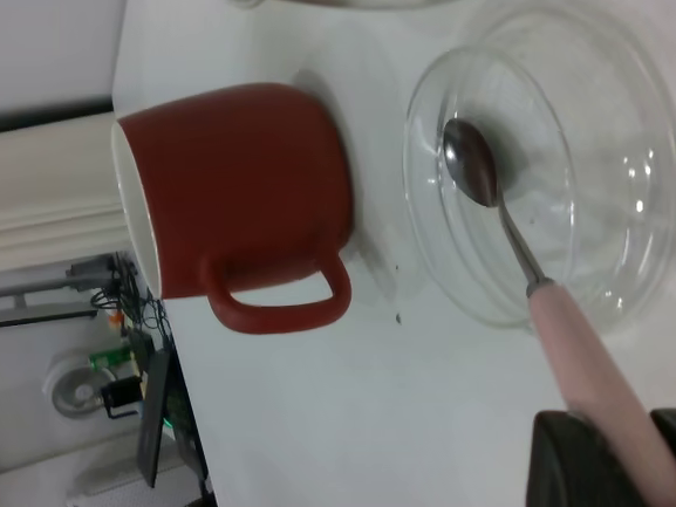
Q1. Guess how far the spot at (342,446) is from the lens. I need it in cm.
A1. Around 41.4 centimeters.

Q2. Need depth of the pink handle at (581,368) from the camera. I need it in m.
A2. Around 0.123 meters.

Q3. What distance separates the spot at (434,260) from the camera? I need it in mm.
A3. Around 267 millimeters.

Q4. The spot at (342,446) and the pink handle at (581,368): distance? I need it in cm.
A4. Around 30.7 centimeters.

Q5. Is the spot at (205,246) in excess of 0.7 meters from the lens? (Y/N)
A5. N.

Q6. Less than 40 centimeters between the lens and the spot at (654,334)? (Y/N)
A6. Y.

